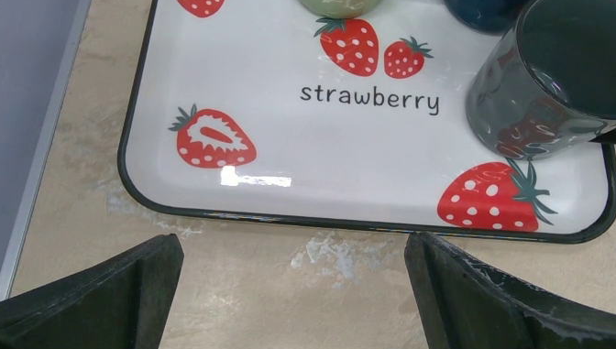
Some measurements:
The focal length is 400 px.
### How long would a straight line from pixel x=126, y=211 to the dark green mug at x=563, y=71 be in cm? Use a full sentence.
The real-world distance between pixel x=126, y=211 and the dark green mug at x=563, y=71 is approximately 33.3 cm.

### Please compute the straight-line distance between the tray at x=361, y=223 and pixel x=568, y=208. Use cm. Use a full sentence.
In the real scene, the tray at x=361, y=223 and pixel x=568, y=208 are separated by 15.4 cm, point to point.

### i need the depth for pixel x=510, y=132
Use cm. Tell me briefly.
The camera is separated from pixel x=510, y=132 by 26.0 cm.

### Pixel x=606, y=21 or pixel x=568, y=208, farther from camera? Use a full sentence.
Of the two, pixel x=606, y=21 and pixel x=568, y=208, the farther is pixel x=568, y=208.

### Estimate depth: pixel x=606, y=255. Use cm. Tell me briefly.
Pixel x=606, y=255 lies at roughly 27.5 cm from the camera.

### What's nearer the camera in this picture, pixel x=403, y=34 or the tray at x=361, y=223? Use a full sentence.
Of the tray at x=361, y=223 and pixel x=403, y=34, the one nearer the lens is the tray at x=361, y=223.

